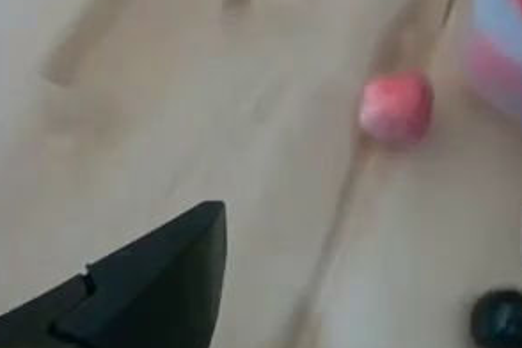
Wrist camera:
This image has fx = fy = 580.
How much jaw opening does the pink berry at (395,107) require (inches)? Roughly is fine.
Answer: 1 inch.
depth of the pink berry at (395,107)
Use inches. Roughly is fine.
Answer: 8 inches.
